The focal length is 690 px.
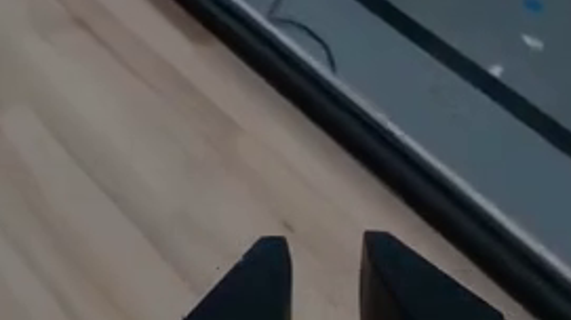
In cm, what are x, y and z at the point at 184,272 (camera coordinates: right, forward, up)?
(-5.3, 35.5, -5.8)

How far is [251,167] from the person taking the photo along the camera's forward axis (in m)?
0.403

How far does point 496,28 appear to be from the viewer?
1.820m

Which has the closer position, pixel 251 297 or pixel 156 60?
pixel 251 297

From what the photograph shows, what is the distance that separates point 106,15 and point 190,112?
106 millimetres

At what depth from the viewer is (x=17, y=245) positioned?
0.351 m

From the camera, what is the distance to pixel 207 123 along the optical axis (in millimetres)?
419

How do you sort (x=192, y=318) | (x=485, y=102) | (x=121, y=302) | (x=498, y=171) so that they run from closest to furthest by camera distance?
(x=192, y=318) → (x=121, y=302) → (x=498, y=171) → (x=485, y=102)

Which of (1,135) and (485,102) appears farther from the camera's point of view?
(485,102)

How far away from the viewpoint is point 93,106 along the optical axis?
416mm

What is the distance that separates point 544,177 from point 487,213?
121.4cm

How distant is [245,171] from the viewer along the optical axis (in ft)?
1.313

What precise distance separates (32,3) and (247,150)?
0.636 ft

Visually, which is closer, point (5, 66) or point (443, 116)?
point (5, 66)

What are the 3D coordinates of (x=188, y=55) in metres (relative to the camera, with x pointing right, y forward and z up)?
(-0.065, 0.453, 0.069)

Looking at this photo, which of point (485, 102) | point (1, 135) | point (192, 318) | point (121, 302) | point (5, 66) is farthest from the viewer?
point (485, 102)

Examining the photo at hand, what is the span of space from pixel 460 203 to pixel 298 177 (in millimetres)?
91

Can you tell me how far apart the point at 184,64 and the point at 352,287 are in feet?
0.608

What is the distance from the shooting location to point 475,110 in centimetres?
162.1

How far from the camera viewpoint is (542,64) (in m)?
1.750

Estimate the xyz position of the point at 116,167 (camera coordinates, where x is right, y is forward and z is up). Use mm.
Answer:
(-97, 390, -4)

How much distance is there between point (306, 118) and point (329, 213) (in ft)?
0.230

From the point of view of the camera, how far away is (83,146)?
39.6 centimetres
